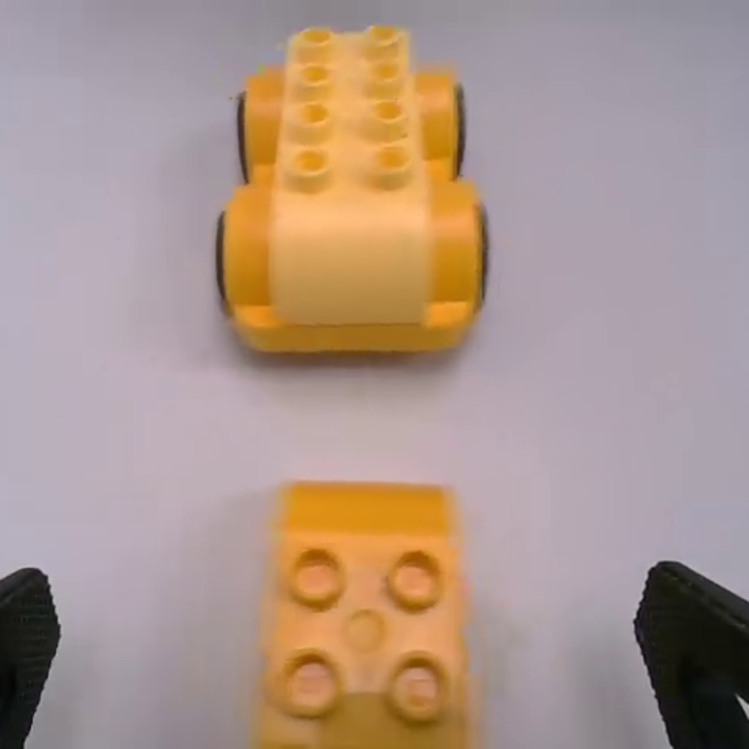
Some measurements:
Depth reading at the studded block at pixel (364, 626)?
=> The depth is 4 in.
